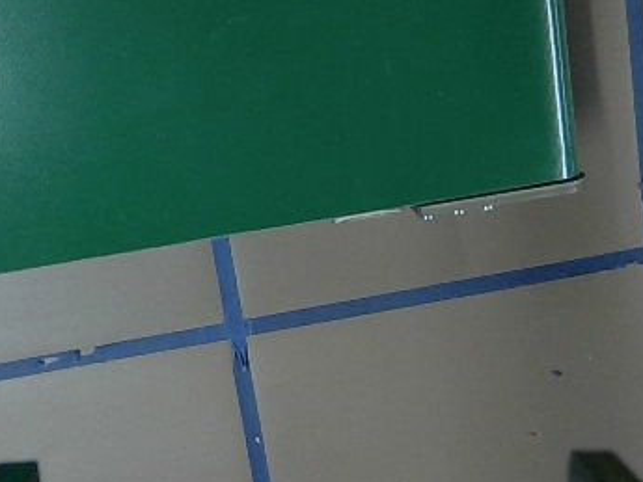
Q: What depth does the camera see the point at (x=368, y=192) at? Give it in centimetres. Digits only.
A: 39.8
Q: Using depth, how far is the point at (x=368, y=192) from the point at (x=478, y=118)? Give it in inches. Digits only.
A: 2.3
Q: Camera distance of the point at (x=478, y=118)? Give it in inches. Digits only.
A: 15.6
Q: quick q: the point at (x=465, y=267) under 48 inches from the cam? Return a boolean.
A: true
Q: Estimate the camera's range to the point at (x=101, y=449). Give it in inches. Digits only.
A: 19.6
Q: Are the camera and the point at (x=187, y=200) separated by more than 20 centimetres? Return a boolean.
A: true
